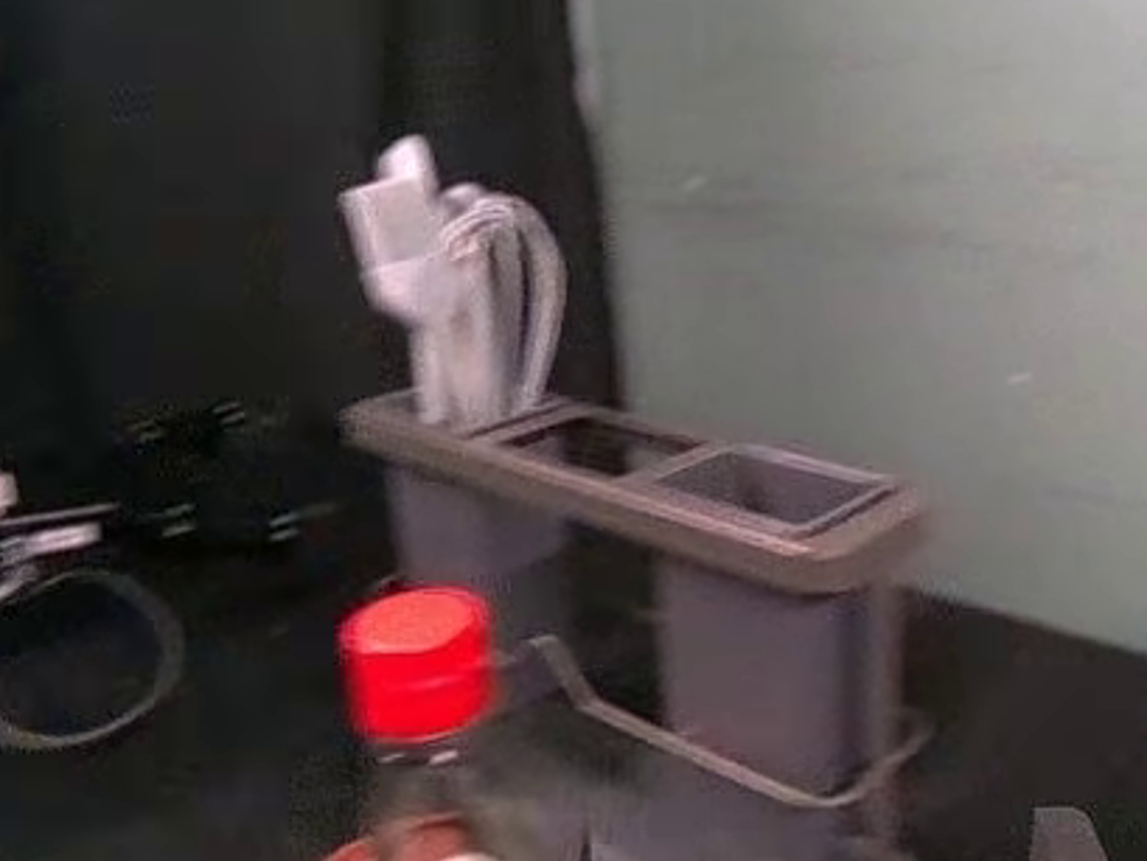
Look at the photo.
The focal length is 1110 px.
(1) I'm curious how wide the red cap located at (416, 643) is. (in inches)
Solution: 1.2 inches
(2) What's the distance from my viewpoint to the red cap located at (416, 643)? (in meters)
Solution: 0.231 meters
